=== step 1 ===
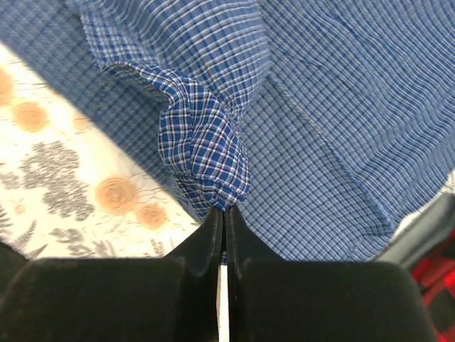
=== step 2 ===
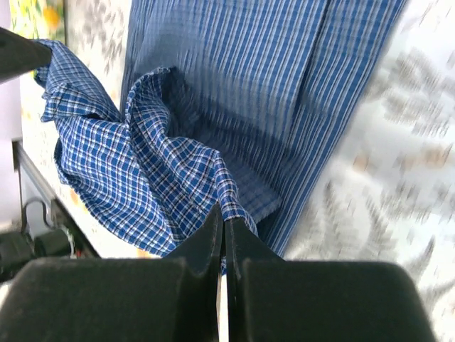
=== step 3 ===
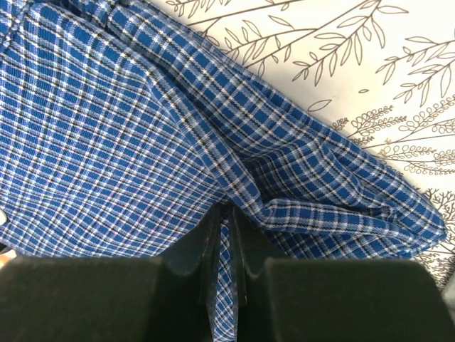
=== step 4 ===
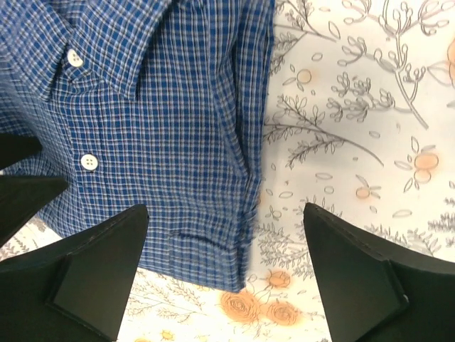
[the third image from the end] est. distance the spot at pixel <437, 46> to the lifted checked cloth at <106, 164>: 218 millimeters.
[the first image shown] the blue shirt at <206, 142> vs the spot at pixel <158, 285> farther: The blue shirt at <206, 142>.
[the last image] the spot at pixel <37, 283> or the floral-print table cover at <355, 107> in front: The spot at pixel <37, 283>.
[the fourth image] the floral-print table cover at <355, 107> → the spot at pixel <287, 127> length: 45 millimeters.
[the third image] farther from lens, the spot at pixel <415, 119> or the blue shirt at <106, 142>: The blue shirt at <106, 142>.
